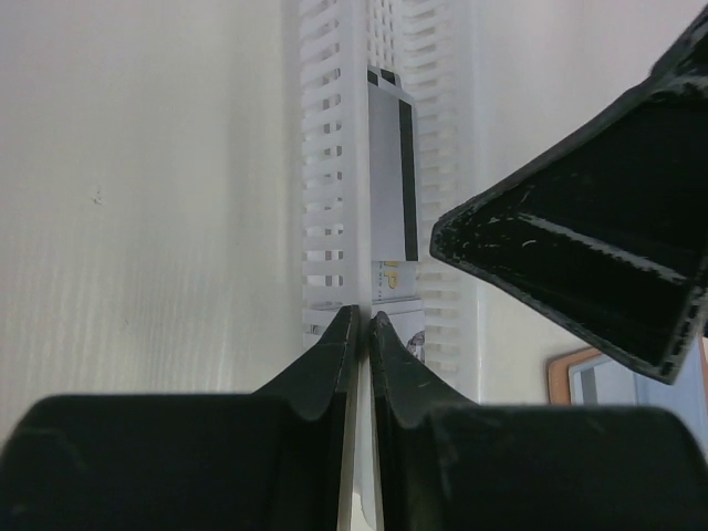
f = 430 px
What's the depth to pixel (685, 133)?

0.094 meters

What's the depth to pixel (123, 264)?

0.186 meters

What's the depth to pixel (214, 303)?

0.200 meters

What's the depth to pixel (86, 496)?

0.030 meters

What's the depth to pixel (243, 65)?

0.207 meters

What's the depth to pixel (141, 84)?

0.189 meters

